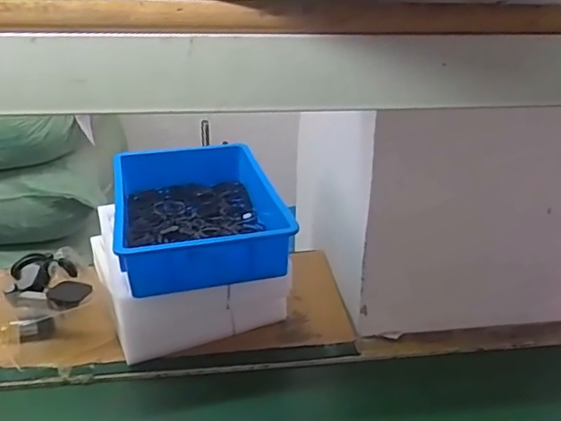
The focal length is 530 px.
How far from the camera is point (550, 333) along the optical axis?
92.7 centimetres

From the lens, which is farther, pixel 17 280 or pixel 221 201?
pixel 221 201

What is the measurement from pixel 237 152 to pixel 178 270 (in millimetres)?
414

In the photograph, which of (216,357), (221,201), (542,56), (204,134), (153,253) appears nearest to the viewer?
(542,56)

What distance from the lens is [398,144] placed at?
0.76 metres

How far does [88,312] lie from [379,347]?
51.5cm

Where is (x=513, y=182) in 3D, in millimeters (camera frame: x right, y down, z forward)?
(260, -31, 591)

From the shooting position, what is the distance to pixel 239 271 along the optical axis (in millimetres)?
822

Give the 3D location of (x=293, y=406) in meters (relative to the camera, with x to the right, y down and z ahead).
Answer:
(0.019, 0.301, 0.820)

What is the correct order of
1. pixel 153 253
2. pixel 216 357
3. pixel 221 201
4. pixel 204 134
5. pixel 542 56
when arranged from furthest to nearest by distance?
pixel 204 134 > pixel 221 201 > pixel 216 357 > pixel 153 253 > pixel 542 56

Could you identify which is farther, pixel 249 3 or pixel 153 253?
pixel 153 253

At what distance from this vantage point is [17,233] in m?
1.78

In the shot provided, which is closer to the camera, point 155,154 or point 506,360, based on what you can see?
point 506,360

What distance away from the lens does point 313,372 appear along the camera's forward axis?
0.87 metres

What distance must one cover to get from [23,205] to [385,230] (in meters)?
1.37

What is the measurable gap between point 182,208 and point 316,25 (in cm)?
80.1

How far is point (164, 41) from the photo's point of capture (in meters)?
0.26

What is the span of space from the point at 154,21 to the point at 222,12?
0.03 meters

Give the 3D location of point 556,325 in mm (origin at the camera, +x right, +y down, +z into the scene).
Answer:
(488, 203, 932)

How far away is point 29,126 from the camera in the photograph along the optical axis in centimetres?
160.6

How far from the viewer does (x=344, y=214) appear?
0.98 m

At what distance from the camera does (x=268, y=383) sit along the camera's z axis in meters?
0.84

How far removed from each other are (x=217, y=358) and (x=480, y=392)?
423mm
